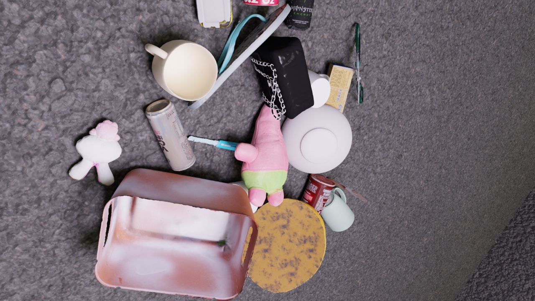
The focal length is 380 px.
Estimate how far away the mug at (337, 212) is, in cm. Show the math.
Endpoints: (332, 189), (350, 227)
True size ≈ 12.3 cm
Size in the image = sqrt((350 - 332)^2 + (227 - 189)^2) = 42 px
Distance = focal length * true size / size in the image = 380 * 12.3 / 42 = 111.3 cm
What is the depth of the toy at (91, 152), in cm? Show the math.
Endpoints: (114, 121), (99, 182)
True size ≈ 11.0 cm
Size in the image = sqrt((114 - 99)^2 + (182 - 121)^2) = 63 px
Distance = focal length * true size / size in the image = 380 * 11.0 / 63 = 66.3 cm
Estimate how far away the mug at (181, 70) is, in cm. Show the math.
Endpoints: (151, 69), (217, 69)
True size ≈ 11.4 cm
Size in the image = 217 - 151 = 66 px
Distance = focal length * true size / size in the image = 380 * 11.4 / 66 = 65.6 cm
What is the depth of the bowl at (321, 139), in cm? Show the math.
Endpoints: (282, 133), (352, 133)
True size ≈ 16.7 cm
Size in the image = 352 - 282 = 70 px
Distance = focal length * true size / size in the image = 380 * 16.7 / 70 = 90.7 cm
